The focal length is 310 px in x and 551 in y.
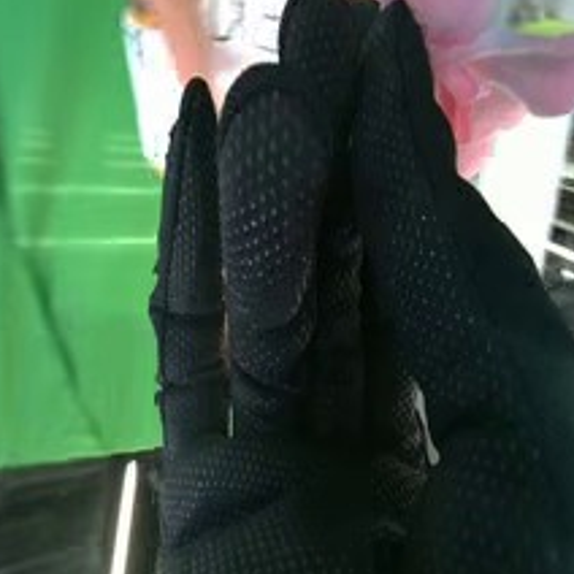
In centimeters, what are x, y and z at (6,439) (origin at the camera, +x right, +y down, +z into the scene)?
(-91.6, 28.1, 99.3)

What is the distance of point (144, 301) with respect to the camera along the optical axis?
1.072 meters

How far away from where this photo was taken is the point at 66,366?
1.016 m

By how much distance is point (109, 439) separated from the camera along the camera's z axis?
1109 millimetres

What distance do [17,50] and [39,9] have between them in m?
0.086

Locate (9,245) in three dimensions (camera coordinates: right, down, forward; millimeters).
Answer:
(-829, -71, 905)

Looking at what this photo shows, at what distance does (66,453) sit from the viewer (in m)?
1.062

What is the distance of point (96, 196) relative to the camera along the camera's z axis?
0.956 metres

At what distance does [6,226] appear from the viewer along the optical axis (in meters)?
0.893

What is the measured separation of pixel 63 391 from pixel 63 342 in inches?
3.97

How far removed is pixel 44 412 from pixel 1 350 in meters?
0.164

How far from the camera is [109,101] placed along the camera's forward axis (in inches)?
36.00

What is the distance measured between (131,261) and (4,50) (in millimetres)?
441

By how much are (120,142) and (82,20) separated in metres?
0.201

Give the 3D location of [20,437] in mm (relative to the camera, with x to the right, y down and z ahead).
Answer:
(-884, 280, 1005)

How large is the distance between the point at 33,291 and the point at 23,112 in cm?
30.3

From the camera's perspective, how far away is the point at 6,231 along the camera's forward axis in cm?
89.6

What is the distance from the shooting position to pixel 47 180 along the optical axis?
902 mm
